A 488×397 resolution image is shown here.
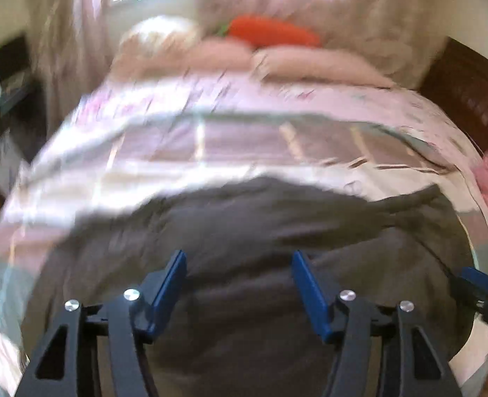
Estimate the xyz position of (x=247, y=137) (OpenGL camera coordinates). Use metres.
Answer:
(0.007, 0.143, -0.490)

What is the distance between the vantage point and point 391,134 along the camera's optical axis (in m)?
0.551

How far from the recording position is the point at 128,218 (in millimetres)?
208

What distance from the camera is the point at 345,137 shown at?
0.515 m

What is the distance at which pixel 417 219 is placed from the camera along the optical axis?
0.202 metres

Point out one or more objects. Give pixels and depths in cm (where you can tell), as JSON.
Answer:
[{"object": "orange carrot plush", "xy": [273, 34], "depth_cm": 88.0}, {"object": "dark wooden headboard", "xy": [466, 80]}, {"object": "dark grey puffy jacket", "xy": [256, 249]}]

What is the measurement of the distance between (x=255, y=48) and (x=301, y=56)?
0.287 meters

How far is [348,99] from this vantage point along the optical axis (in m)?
0.697

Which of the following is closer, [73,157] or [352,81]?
[73,157]

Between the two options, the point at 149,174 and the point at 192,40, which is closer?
the point at 149,174

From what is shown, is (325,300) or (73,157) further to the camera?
(73,157)

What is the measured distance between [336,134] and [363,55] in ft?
3.343

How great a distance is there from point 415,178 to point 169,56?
1.017 metres

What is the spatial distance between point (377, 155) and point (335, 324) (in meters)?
0.549

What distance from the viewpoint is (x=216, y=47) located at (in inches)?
32.41

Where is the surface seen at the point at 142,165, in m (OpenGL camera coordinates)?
(-0.208, 0.067, -0.403)

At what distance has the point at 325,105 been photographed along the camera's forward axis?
646 millimetres

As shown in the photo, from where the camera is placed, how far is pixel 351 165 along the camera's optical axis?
0.447 metres
